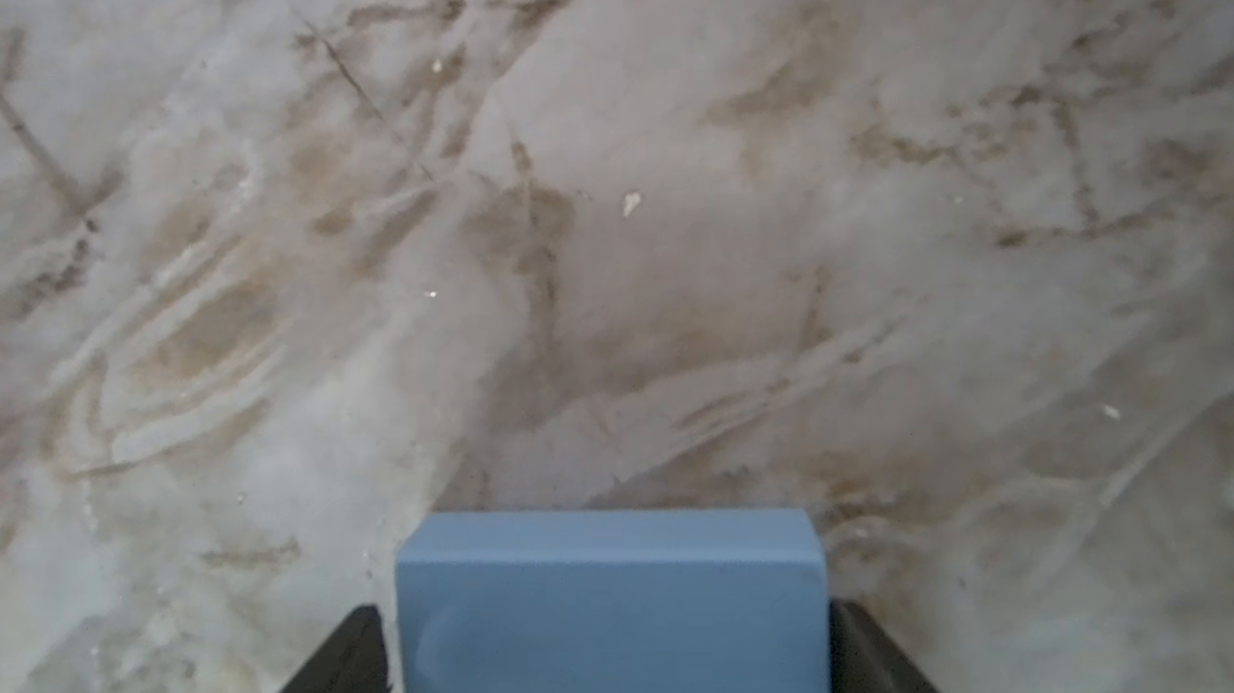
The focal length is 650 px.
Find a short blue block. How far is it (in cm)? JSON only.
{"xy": [593, 633], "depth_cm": 8.8}
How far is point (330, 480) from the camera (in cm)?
10.8
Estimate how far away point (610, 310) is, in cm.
10.1
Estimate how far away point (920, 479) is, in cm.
9.8
